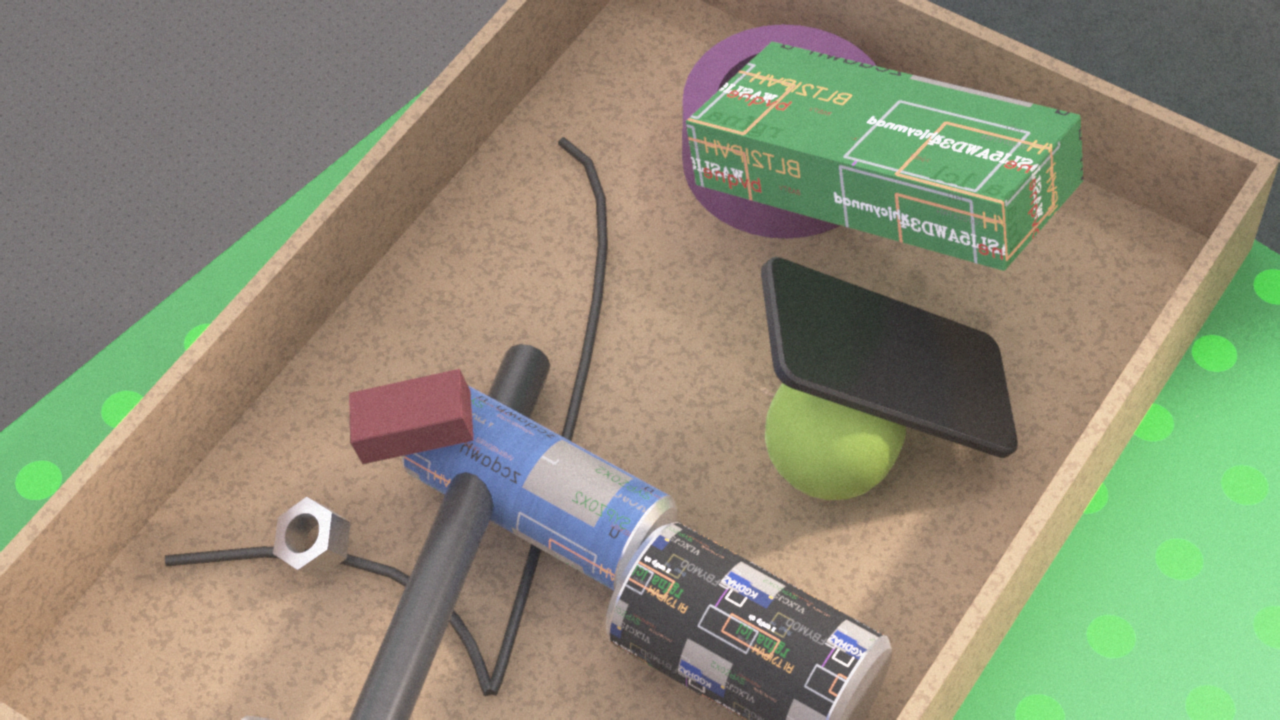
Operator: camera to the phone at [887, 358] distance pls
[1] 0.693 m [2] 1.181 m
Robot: 2
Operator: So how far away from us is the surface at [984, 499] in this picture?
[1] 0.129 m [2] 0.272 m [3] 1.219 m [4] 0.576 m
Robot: 3
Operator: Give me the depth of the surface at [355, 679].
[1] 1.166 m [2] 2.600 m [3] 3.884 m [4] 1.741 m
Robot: 1
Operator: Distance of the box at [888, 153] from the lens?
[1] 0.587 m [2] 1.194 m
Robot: 2
